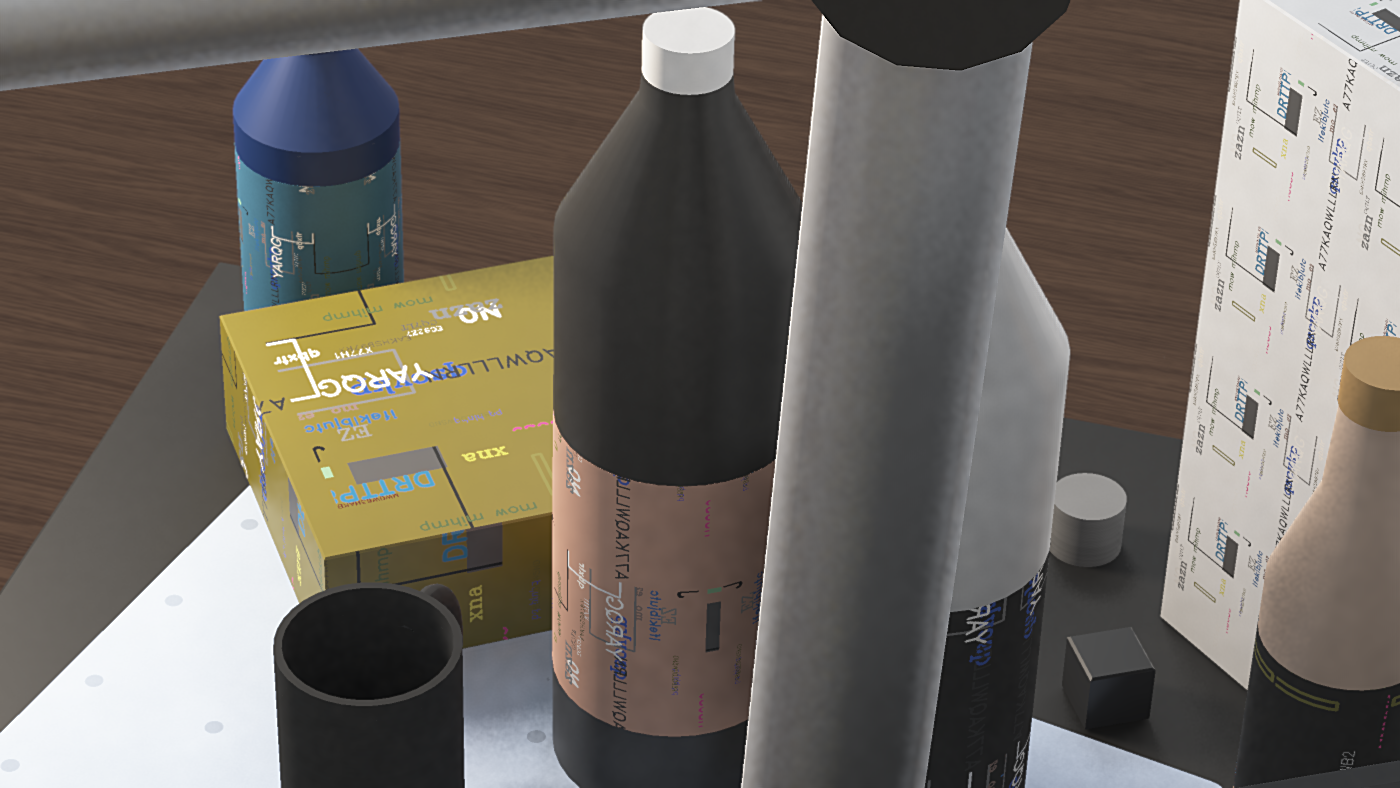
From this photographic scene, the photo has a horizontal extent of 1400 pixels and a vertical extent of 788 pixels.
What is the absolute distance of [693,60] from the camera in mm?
1229

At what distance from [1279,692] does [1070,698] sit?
0.158 meters

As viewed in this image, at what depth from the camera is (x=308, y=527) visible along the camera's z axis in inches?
56.34

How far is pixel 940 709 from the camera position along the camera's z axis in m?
1.274

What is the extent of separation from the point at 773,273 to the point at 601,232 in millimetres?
59

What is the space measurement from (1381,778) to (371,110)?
0.819 m

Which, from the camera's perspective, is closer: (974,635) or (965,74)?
(965,74)

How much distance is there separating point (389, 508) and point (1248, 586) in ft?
1.071

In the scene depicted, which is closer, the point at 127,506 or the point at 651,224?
the point at 651,224

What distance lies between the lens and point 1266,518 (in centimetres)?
140.9

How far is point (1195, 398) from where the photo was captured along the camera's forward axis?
4.666 feet

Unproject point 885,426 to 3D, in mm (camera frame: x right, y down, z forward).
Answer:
(44, 8, 894)

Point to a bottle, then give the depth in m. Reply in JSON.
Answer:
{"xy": [317, 179], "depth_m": 1.538}

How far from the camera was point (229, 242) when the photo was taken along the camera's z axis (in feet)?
10.818

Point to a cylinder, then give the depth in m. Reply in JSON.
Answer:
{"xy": [1087, 520], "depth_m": 1.501}

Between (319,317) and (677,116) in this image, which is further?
(319,317)

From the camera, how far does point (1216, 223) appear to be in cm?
137.5

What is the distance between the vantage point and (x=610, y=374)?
127.8 centimetres

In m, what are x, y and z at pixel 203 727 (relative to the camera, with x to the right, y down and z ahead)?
(-0.187, 0.125, 1.424)
